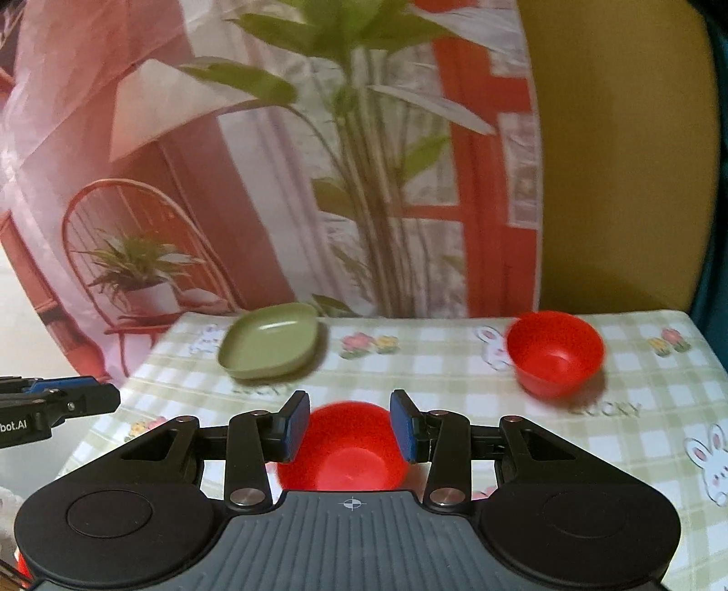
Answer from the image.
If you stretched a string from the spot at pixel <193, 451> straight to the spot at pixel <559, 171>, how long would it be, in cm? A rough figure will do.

My estimate is 45cm.

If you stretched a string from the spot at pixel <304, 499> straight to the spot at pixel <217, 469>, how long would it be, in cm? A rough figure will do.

My estimate is 33cm.

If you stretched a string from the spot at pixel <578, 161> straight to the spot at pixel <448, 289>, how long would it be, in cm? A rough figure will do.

My estimate is 26cm.

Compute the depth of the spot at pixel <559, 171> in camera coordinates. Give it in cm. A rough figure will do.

Approximately 33cm.

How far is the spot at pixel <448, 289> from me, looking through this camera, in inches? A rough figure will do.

Around 19in.

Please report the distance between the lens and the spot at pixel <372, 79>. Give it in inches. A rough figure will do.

Looks like 12in.

